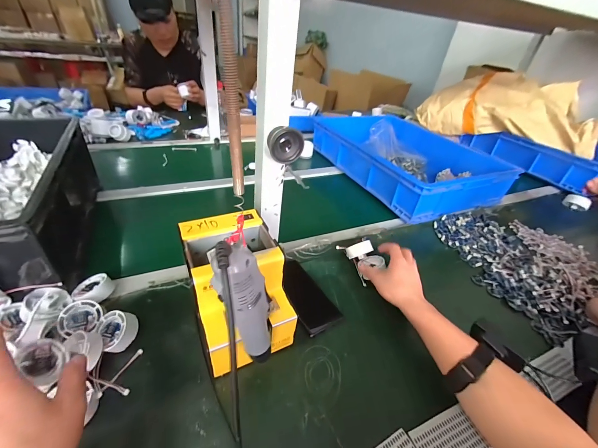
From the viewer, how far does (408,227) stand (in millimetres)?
691

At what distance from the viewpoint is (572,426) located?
27.5 centimetres

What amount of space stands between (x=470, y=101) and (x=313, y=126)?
2.215 ft

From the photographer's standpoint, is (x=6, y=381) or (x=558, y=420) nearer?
(x=6, y=381)

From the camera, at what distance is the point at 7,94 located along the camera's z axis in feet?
4.855

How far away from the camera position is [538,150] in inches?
39.71

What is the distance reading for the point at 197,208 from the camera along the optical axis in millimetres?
1173

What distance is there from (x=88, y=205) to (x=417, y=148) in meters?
1.082

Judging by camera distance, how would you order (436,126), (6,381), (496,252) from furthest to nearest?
(436,126), (496,252), (6,381)

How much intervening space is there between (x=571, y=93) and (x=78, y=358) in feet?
5.433

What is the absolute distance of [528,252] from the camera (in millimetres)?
687

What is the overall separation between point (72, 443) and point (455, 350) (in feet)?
1.373

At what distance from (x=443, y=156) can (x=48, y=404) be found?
1144 mm

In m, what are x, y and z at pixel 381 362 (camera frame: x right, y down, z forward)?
(0.131, 0.220, 0.426)

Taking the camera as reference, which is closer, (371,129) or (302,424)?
(302,424)

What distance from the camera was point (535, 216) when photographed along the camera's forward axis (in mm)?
933

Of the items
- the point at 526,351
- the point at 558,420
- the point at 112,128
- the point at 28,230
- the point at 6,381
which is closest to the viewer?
the point at 6,381

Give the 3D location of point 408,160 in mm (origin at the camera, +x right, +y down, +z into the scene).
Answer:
(386, -223, 942)

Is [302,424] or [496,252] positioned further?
[496,252]

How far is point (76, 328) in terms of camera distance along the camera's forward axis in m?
0.390

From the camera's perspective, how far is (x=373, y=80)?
87.40 inches

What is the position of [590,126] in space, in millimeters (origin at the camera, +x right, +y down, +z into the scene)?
(1055, -352, 970)

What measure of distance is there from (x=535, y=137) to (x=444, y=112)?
0.374 m
